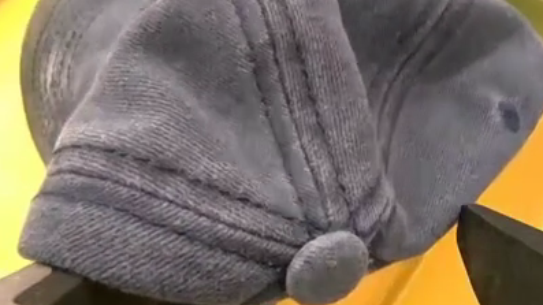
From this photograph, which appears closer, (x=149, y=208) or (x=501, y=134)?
(x=149, y=208)

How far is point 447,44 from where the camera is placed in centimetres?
10.6

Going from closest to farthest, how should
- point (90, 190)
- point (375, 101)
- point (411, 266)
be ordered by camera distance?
point (90, 190) < point (375, 101) < point (411, 266)

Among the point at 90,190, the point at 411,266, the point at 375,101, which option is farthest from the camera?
the point at 411,266

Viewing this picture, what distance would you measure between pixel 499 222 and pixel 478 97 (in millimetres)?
33

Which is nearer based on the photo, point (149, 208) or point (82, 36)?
point (149, 208)

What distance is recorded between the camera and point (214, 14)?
0.282 feet

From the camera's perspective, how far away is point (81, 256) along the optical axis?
0.234 feet

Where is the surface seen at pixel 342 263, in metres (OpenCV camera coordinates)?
(0.014, 0.022, 0.088)

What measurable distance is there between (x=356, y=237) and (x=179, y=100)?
44mm

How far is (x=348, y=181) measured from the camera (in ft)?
0.296

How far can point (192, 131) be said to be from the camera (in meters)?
0.083

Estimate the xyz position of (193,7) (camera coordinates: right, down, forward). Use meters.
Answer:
(-0.015, -0.028, 0.086)

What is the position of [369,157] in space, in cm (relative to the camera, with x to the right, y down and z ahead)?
(2.1, 0.1, 9.3)

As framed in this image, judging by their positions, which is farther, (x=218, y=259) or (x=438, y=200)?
(x=438, y=200)

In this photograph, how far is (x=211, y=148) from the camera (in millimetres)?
84

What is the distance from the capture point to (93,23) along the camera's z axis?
0.366 feet

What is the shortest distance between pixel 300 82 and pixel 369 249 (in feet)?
0.130

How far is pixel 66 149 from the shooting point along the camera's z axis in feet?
0.263

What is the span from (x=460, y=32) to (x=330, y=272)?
0.065 meters

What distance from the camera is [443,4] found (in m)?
0.102

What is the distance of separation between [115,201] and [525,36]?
4.16 inches
